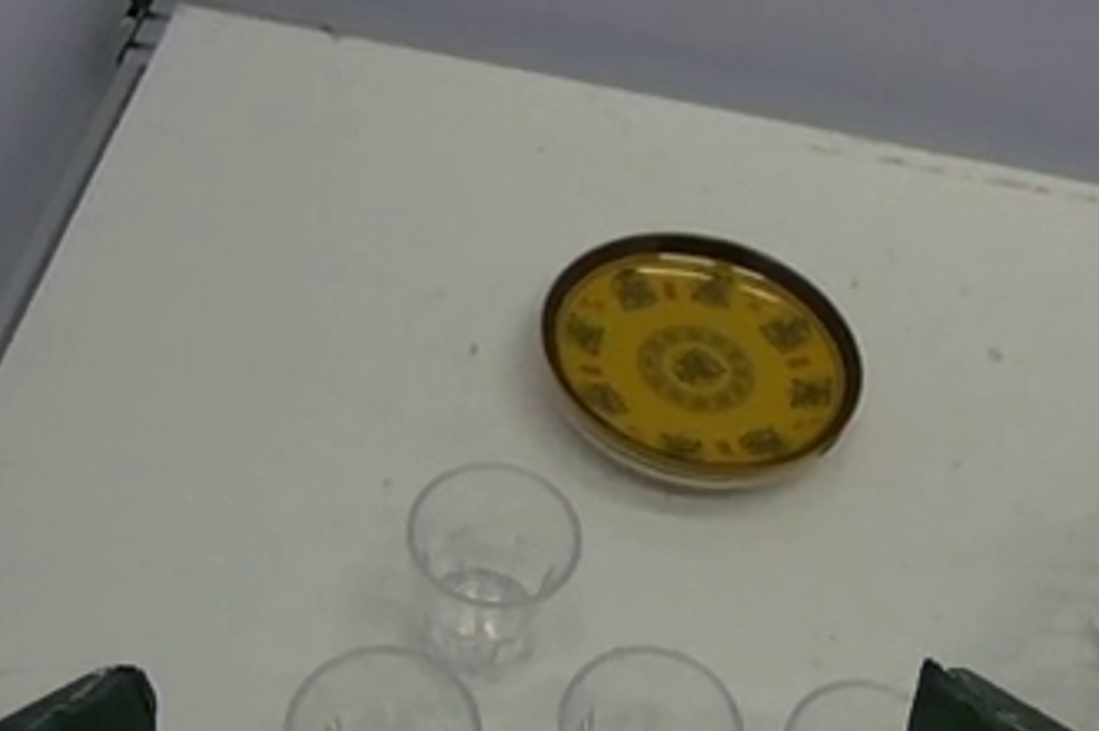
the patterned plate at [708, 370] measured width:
14.9 cm
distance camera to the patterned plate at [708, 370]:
60.8 cm
